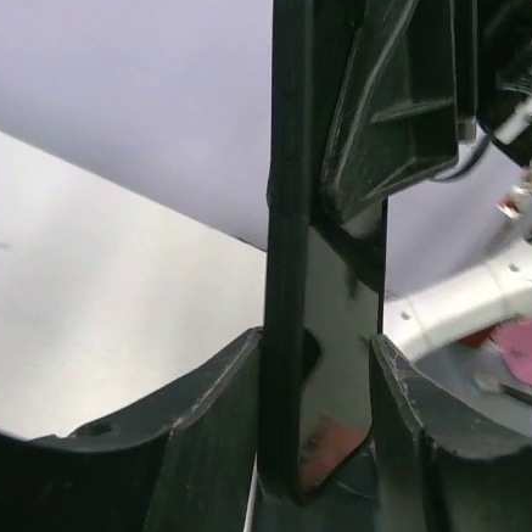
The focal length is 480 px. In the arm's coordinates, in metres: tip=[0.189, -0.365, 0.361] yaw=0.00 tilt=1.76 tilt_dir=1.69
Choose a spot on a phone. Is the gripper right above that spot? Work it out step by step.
Phone: at (325, 266)
Where the gripper would land: (316, 341)
Gap right in the image ≈ -0.012 m
Gap up in the image ≈ 0.004 m
Image right, in the arm's axes = (cos(yaw), sin(yaw)) = (cos(0.00), sin(0.00)) = (1.000, 0.000)
Image up, in the arm's axes = (-sin(yaw), cos(yaw)) = (0.000, 1.000)
Move = gap right × image right + gap up × image up = -0.012 × (1.000, 0.000) + 0.004 × (0.000, 1.000) = (-0.012, 0.004) m
Target = tip + move = (0.189, -0.365) + (-0.012, 0.004) = (0.177, -0.361) m
Distance to move = √((-0.012)² + 0.004²) = 0.013 m
Lined up (within 0.02 m)? 0.013 < 0.02, so yes
